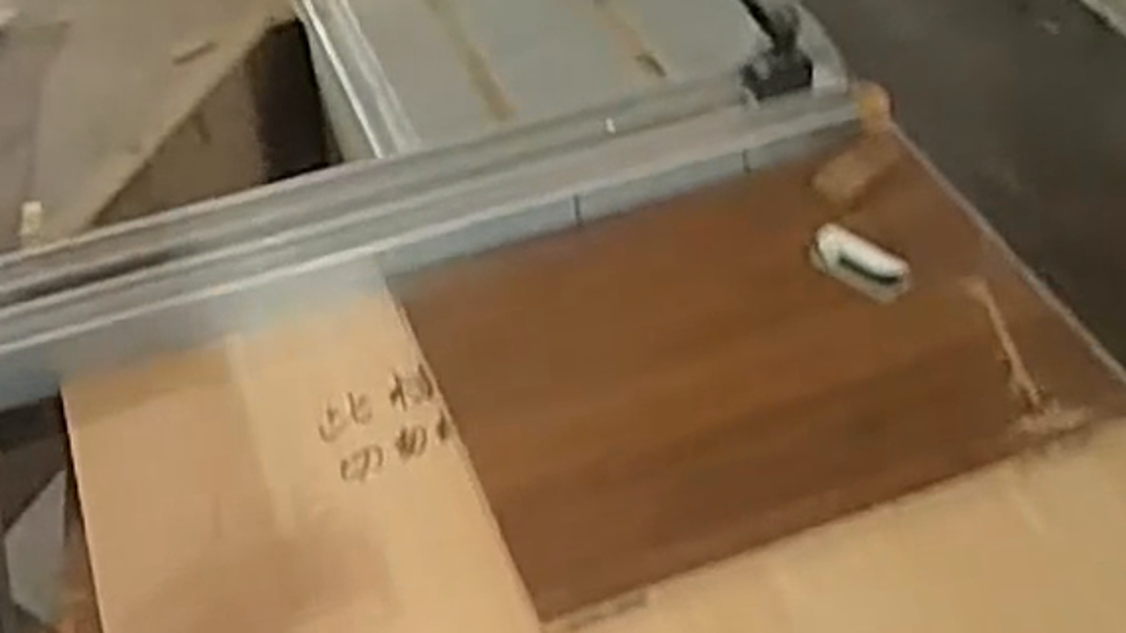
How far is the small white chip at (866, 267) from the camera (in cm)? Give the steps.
Endpoints: (814, 235), (908, 289)
Real span ~ 7.9 cm
Span in the image = sqrt((908 - 814)**2 + (289 - 235)**2) = 108 px
Focal length ~ 1350 px
Depth = focal length * real span / span in the image = 1350 * 7.9 / 108 = 98.8 cm
